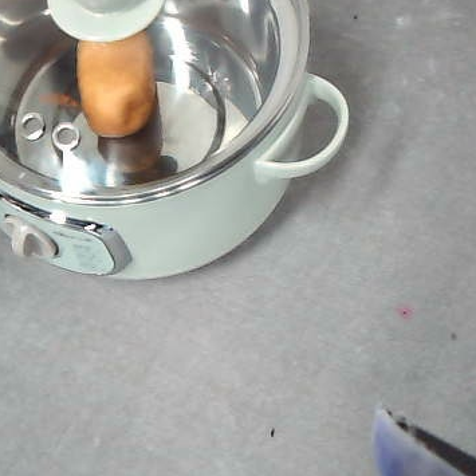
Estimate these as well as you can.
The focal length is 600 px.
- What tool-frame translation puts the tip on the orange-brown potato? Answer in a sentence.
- Relative to the gripper's fingertips, the orange-brown potato is positioned 1.6 inches left, 2.5 inches up and 12.1 inches forward.
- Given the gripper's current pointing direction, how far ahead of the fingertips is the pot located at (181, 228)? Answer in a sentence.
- Along the gripper's pointing direction, the pot lies ahead of the fingertips by 10.2 inches.
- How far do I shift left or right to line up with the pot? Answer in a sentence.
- The side offset from the fingertips to the pot works out to 0.1 inches right.
